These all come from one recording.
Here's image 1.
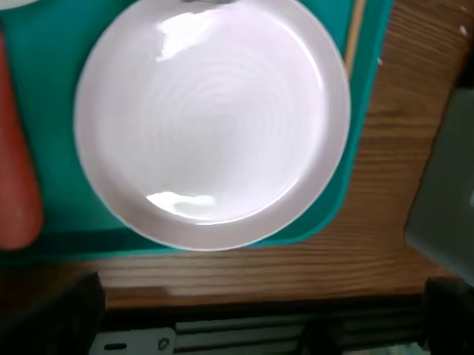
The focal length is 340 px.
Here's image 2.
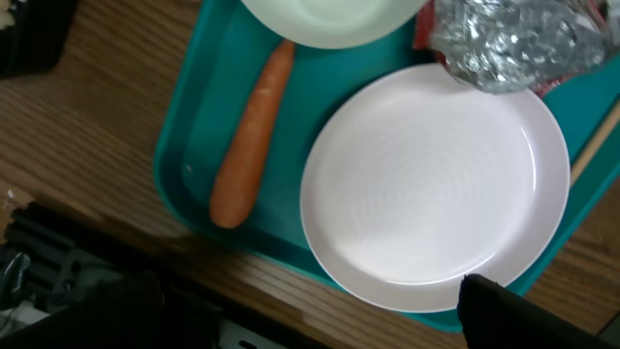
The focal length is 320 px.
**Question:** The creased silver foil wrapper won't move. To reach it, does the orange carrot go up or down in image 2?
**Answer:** Up

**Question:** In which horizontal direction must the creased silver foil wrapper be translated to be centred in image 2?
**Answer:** Left

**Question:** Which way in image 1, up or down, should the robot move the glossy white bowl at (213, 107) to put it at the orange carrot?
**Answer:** Down

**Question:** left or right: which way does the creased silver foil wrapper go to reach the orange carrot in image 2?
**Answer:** Left

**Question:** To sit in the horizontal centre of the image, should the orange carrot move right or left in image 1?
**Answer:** Right

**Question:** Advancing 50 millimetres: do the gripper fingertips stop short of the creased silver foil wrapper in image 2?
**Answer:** Yes

